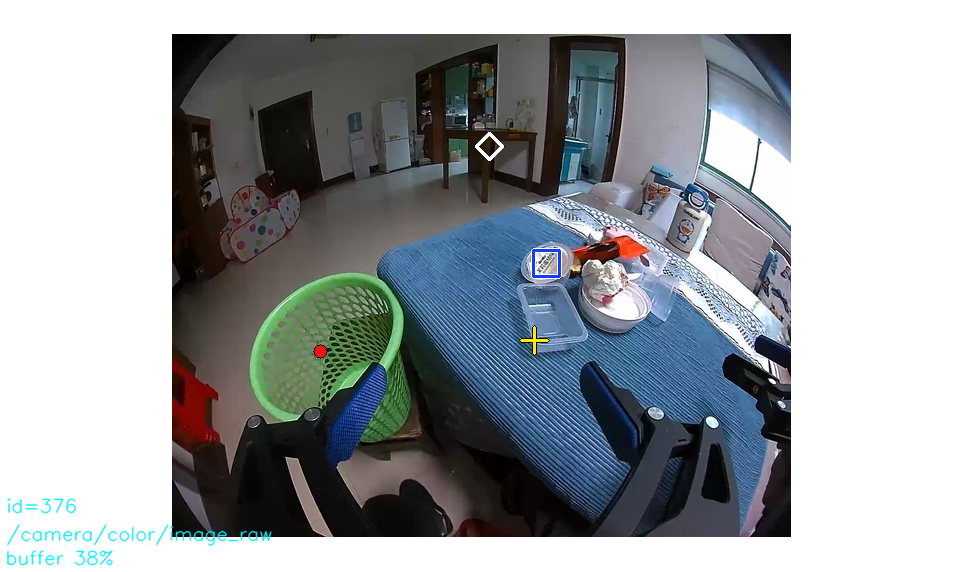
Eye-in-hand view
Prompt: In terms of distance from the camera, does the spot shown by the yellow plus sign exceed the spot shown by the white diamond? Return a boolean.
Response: False

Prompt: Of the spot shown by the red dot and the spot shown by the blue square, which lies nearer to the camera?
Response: Depth-wise, of the spot shown by the red dot and the spot shown by the blue square, the nearer is the spot shown by the blue square.

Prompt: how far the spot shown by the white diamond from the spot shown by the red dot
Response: The spot shown by the white diamond and the spot shown by the red dot are 229.7 cm apart.

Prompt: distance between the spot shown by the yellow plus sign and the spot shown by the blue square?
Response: The distance from the spot shown by the yellow plus sign to the spot shown by the blue square is 13.2 cm.

